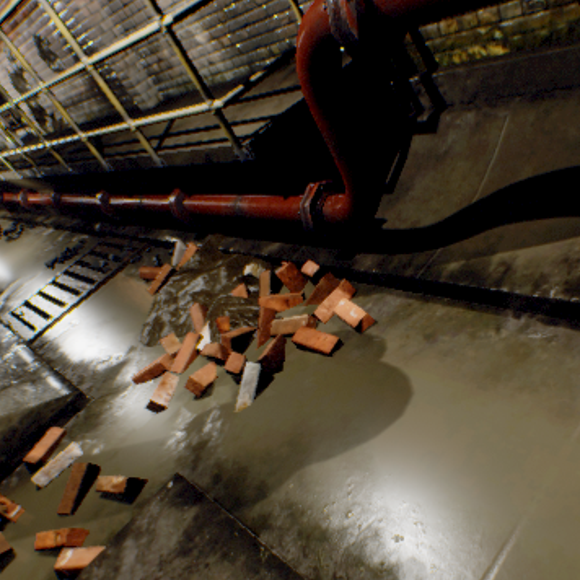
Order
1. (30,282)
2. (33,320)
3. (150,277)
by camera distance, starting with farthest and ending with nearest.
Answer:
(30,282), (33,320), (150,277)

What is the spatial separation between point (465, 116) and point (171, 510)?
10.0ft

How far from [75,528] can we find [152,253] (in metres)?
3.73

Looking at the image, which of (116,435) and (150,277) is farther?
(150,277)

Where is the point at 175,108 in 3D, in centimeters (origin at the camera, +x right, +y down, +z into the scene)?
(-115, -186, 623)

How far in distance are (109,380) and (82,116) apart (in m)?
6.50

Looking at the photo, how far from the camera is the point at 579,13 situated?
2.93 meters

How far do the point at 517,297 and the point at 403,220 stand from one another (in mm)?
1239

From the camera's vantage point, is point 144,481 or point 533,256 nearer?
point 533,256

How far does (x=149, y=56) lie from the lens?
6.68 m

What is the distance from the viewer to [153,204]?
226 inches

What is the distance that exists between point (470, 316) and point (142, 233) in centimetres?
469

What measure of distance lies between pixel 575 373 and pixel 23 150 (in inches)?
289

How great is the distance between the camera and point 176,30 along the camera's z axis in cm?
592

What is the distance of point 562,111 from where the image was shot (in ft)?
9.94

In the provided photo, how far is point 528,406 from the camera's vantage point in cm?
206

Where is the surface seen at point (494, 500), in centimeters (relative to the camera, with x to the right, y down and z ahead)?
(78, 81, 181)

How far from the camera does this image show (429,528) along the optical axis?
6.11ft

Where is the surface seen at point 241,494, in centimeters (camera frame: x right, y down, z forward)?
(-23, 103, 255)

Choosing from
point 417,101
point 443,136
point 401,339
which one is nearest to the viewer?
point 401,339

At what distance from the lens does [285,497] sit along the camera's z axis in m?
2.38

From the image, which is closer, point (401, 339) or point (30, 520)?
point (401, 339)

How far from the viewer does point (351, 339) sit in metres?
3.10
